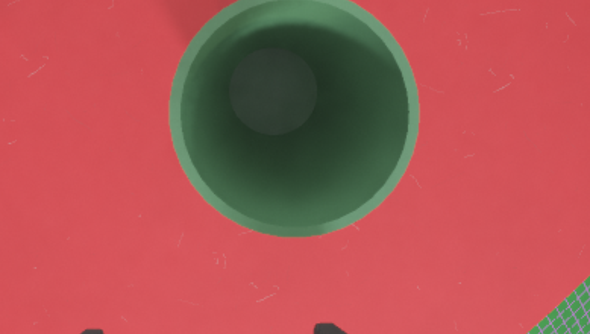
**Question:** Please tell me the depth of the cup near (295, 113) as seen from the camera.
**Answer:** Around 23 centimetres

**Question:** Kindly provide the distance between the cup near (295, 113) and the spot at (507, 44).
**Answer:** Around 11 centimetres

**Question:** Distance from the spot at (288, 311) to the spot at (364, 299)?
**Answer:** Around 4 centimetres

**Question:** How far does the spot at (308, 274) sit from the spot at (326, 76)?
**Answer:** Around 10 centimetres

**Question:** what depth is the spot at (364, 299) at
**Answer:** Around 26 centimetres

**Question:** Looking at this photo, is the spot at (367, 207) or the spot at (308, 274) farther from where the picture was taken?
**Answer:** The spot at (308, 274)

